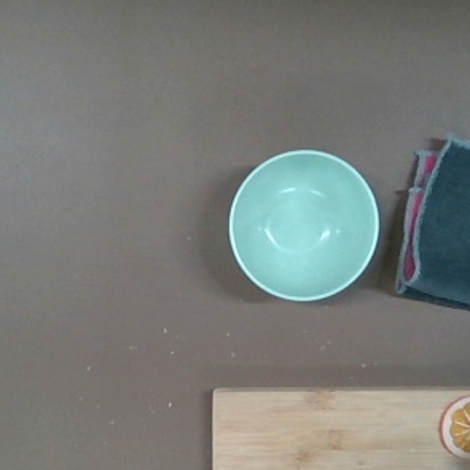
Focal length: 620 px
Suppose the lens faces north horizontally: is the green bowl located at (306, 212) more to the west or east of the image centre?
east

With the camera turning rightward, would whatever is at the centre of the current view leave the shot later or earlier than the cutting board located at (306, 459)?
earlier

